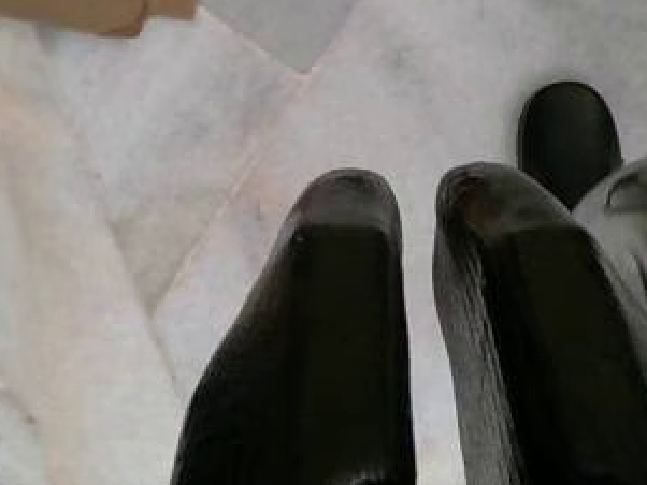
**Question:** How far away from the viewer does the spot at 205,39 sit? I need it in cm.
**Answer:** 65.4 cm

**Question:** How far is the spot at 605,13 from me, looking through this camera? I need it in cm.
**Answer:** 60.8 cm

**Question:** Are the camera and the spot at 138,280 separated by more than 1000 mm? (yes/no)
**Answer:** no

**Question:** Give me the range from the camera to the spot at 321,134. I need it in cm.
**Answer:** 64.8 cm

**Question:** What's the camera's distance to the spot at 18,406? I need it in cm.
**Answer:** 71.2 cm

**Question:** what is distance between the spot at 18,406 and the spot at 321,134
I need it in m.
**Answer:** 0.323 m

